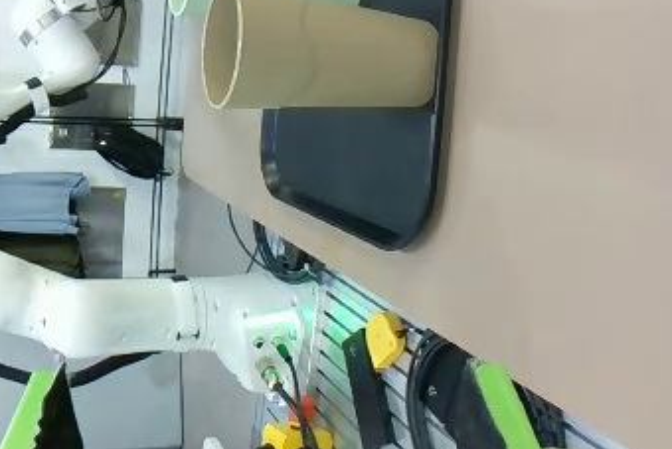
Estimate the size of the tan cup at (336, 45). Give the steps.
Physical size ~ 16.7 cm
Edge pixels: (202, 45), (435, 45)
Apparent size = 435 - 202 = 233 px
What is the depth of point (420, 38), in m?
0.488
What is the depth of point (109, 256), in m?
4.337
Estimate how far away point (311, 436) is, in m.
0.935
